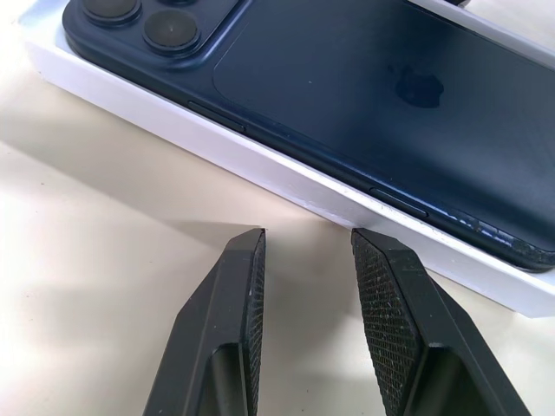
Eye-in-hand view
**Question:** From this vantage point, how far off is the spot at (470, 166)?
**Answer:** 3.6 in

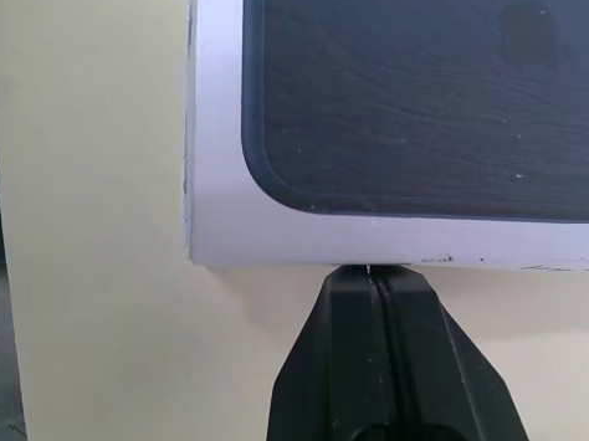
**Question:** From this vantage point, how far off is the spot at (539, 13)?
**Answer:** 4.3 in

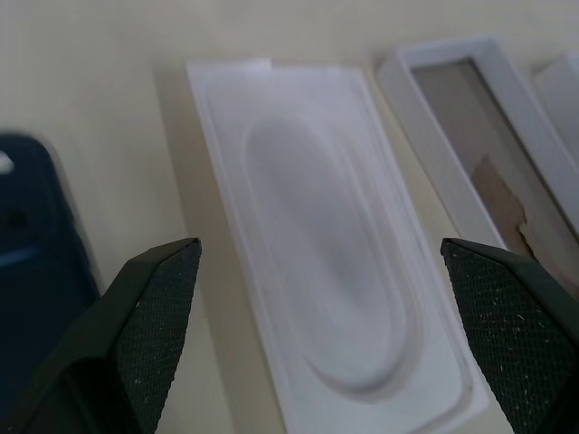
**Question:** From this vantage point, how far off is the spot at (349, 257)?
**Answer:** 6.3 in

